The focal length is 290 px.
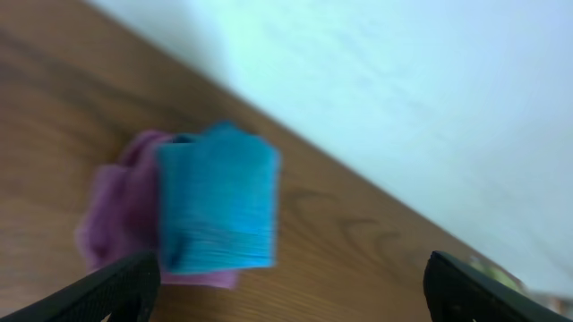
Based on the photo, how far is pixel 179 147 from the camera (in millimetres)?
241

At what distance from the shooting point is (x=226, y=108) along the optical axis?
1.268 feet

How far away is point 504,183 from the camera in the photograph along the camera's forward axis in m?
0.543

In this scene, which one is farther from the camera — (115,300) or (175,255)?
(175,255)

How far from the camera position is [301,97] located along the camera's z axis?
1.401 feet

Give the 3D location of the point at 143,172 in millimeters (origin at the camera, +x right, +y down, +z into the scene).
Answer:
(-129, 9, 257)

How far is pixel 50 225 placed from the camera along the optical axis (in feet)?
0.790

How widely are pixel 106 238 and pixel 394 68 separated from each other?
35.8 cm

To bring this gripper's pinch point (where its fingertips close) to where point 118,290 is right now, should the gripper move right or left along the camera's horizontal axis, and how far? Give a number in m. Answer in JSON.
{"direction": "left", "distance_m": 0.044}

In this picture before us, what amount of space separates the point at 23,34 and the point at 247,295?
34.1cm

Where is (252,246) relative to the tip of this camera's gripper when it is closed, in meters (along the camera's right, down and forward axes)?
(-0.035, 0.050, 0.191)

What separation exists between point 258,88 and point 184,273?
0.906 ft

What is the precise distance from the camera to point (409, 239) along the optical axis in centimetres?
58.8

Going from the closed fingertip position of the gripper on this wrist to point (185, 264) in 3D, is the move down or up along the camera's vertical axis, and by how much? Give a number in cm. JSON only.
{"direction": "down", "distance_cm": 4.3}

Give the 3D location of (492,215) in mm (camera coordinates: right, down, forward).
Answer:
(461, 121, 650)

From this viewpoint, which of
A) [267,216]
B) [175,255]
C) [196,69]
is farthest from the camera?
[196,69]

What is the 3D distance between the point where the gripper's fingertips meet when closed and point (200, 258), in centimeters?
15.3

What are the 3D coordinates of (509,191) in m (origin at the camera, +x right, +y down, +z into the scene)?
(0.433, 0.059, 0.563)

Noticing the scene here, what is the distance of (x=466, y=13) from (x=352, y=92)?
15.7cm

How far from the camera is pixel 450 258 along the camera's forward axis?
0.082 m

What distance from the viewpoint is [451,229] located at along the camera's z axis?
714mm

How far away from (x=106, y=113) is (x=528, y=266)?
1.169 meters

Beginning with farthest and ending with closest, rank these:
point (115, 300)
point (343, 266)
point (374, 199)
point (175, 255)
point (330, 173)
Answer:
point (374, 199) > point (330, 173) > point (343, 266) > point (175, 255) > point (115, 300)

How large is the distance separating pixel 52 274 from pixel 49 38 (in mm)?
217

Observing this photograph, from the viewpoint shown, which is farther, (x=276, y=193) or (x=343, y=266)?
(x=343, y=266)

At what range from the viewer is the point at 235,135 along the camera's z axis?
0.931 ft

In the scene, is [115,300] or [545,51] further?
[545,51]
